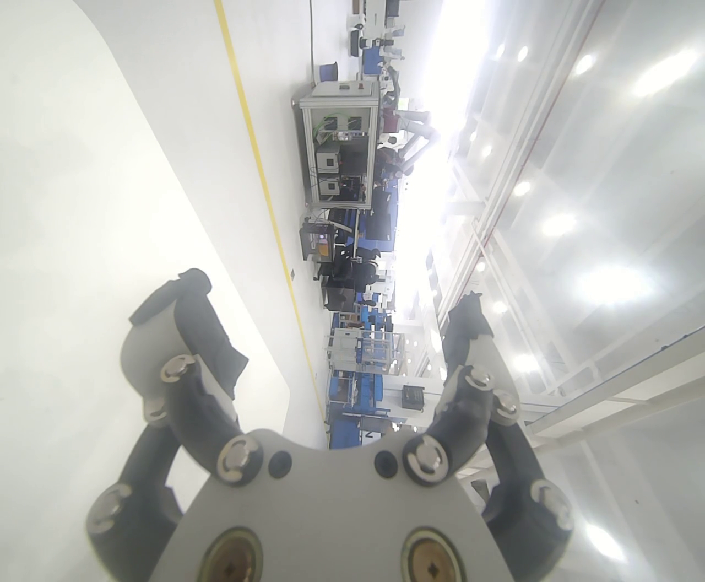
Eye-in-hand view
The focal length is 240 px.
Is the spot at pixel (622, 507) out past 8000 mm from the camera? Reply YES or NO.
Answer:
NO.
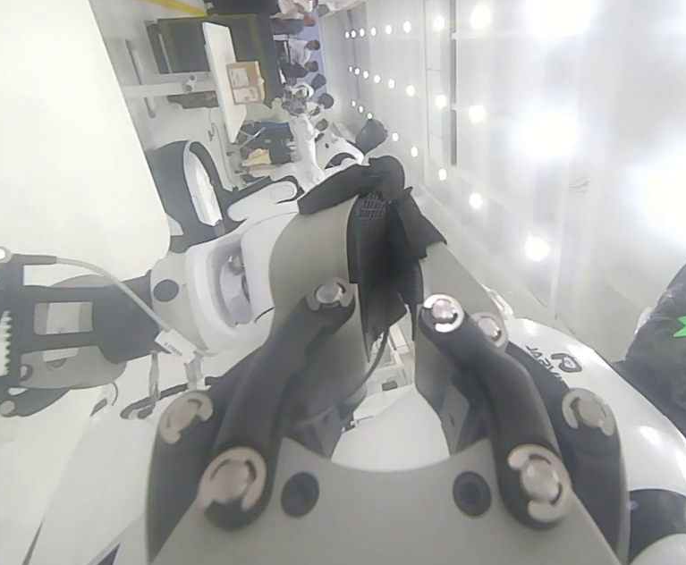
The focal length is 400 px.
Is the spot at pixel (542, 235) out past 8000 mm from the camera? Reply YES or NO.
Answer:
NO.
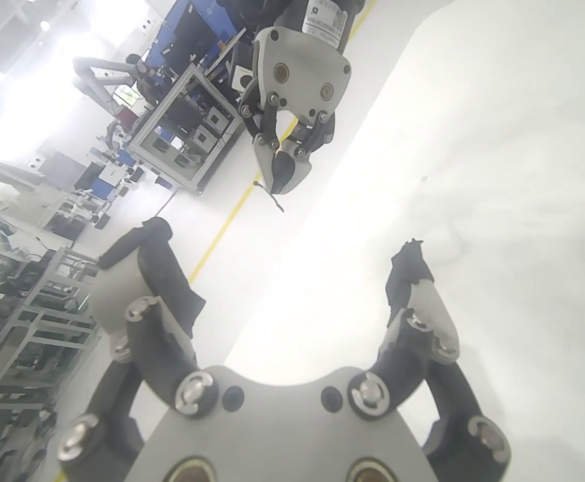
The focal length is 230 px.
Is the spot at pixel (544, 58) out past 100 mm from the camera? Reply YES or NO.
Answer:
YES.
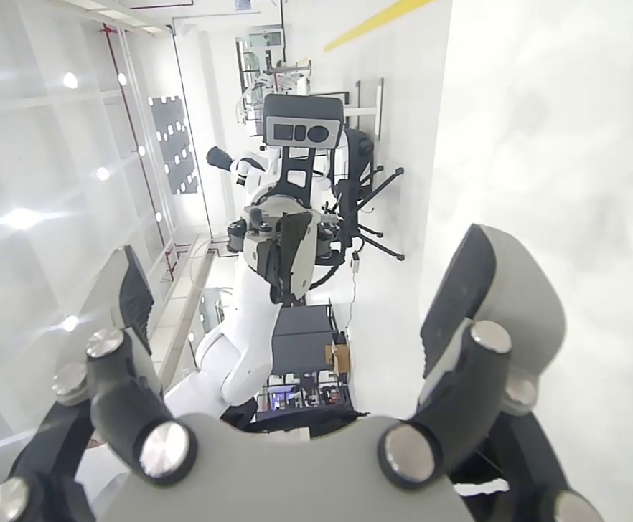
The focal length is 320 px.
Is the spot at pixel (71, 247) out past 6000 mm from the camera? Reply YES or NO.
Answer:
NO.
